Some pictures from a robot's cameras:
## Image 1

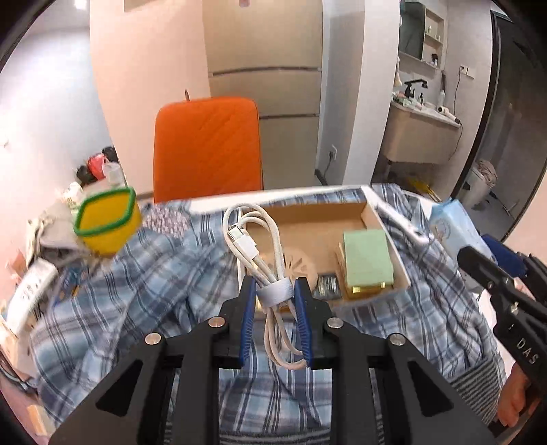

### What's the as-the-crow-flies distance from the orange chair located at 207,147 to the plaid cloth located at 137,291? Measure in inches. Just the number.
18.1

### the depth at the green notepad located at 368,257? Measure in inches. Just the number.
11.4

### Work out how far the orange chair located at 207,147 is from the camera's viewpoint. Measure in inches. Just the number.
21.8

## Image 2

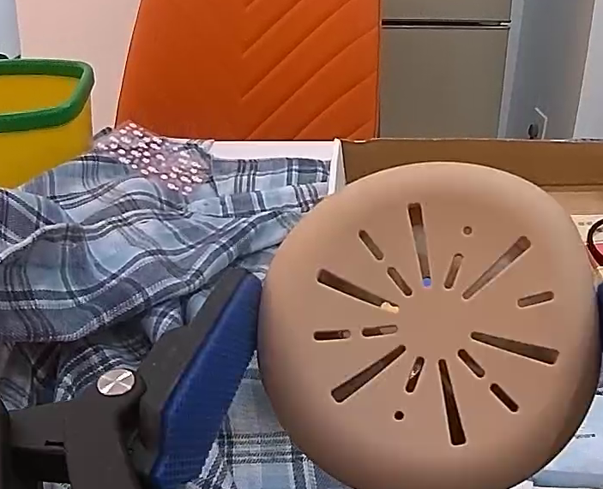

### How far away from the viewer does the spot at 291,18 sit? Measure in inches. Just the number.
23.8

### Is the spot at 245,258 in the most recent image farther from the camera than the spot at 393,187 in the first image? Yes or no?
No

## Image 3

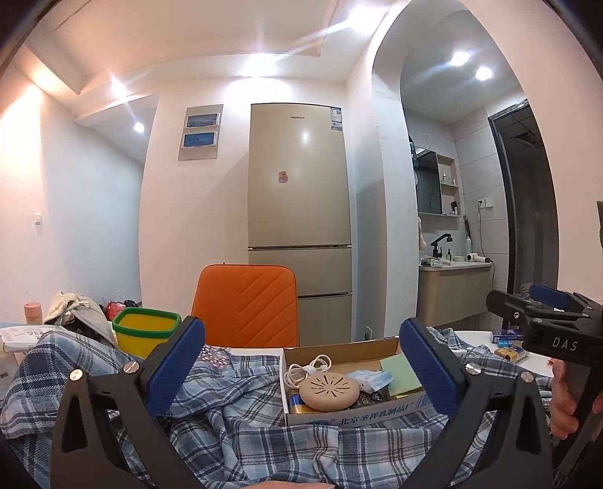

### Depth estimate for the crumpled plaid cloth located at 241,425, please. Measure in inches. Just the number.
8.1

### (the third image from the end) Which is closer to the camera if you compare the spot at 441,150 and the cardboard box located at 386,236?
cardboard box located at 386,236

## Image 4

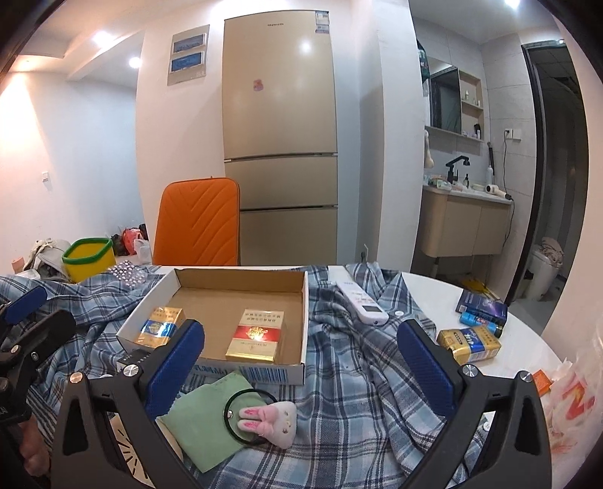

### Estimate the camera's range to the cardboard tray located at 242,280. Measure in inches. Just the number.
14.7

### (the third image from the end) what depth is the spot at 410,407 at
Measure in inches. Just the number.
4.0

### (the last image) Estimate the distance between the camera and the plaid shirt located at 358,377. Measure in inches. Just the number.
8.5

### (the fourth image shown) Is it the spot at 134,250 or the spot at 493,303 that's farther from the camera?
spot at 134,250

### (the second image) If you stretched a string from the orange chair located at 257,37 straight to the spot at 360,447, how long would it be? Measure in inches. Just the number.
24.0

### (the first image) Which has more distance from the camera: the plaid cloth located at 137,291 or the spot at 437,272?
spot at 437,272

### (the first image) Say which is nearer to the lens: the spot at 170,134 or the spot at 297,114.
spot at 170,134

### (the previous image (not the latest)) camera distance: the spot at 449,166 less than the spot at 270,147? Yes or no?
No

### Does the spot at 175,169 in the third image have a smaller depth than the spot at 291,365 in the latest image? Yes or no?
No

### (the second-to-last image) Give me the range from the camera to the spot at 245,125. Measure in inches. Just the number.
61.8

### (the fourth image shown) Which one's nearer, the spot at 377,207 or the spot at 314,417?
spot at 314,417

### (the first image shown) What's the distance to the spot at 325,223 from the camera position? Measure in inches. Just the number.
15.0

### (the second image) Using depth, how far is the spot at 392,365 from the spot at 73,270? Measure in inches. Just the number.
8.0

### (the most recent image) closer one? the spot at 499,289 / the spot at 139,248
spot at 499,289

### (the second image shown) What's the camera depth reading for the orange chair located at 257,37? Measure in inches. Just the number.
24.7

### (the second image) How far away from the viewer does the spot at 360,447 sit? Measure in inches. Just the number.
4.0

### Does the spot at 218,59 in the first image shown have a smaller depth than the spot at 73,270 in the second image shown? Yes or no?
No

